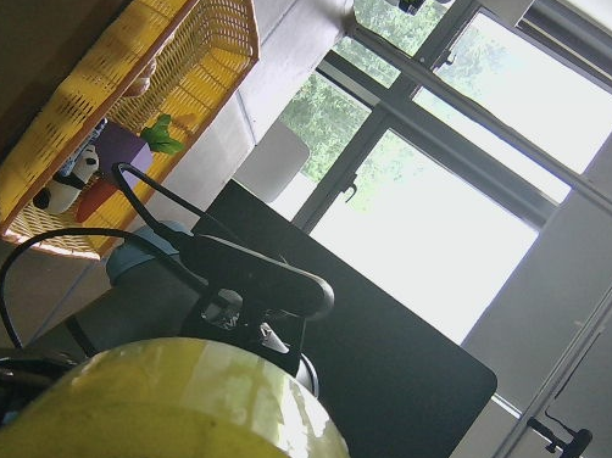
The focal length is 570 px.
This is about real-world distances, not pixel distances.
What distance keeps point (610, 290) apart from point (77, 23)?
4.223 ft

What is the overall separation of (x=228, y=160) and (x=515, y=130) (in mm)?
708

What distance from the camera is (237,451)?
0.460 ft

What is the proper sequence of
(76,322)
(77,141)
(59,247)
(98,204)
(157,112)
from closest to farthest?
(76,322) → (77,141) → (59,247) → (98,204) → (157,112)

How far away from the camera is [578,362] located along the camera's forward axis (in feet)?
4.37

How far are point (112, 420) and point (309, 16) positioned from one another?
1144mm

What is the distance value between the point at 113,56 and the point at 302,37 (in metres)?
0.70

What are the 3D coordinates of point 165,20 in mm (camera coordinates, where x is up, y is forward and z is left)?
(218, 599, 147)

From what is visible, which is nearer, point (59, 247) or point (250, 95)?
point (59, 247)

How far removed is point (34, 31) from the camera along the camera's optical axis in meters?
0.53

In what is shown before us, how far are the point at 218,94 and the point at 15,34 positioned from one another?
377 mm

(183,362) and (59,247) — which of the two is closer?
(183,362)

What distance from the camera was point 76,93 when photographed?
59.7 cm

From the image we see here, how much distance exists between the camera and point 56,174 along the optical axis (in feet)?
2.06

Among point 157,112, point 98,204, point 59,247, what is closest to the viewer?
point 59,247

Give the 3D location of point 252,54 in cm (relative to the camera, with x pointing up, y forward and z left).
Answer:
(26.4, 86.8, 8.0)

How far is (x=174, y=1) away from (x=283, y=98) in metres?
0.80

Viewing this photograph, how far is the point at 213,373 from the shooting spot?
0.16 metres

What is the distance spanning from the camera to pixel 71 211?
785mm

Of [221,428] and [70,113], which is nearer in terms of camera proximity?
[221,428]

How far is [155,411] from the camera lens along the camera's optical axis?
0.14m

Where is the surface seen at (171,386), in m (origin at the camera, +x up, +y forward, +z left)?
(-0.042, 0.148, 0.036)

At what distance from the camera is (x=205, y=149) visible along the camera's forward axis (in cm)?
113.3
